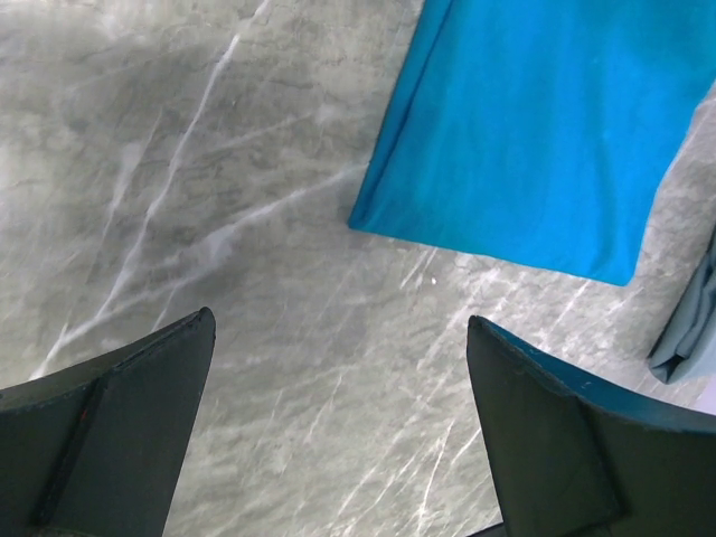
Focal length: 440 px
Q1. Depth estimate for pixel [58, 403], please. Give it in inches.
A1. 2.9 in

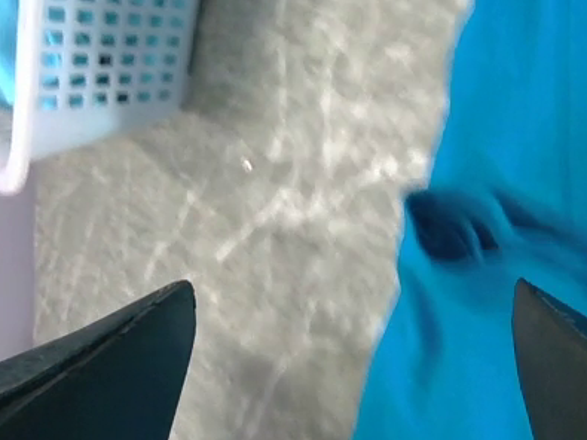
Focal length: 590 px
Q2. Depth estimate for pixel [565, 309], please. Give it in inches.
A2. 4.4 in

